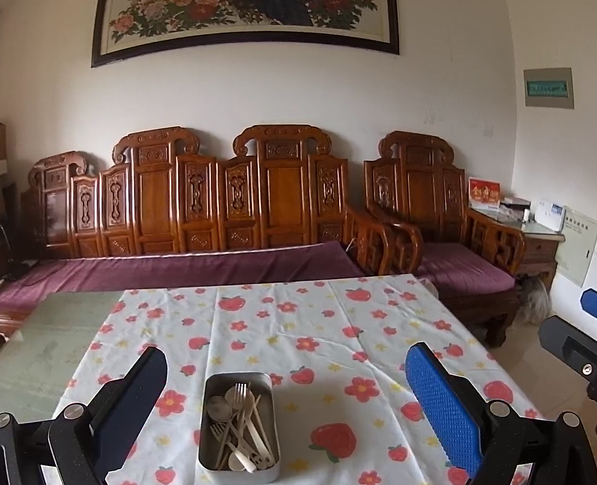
What's the camera's distance to the wooden armchair in metres?
Answer:
1.69 meters.
Order the metal tray and the point at (428, 142) by distance to the camera: which is closest?
Answer:
The metal tray.
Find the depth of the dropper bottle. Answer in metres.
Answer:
No dropper bottle visible.
Depth estimate for the strawberry tablecloth near (335, 350), please. Answer in metres.
Answer:
0.66 meters.
I want to know how far the point at (296, 31) is from the point at (304, 115). Answer in metres.
Answer:
0.51 meters.
In the actual world, the point at (243, 165) is how far from the point at (219, 341) in metres?
Answer:
1.08 meters.
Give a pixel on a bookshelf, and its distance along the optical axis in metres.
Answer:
No bookshelf in this image.
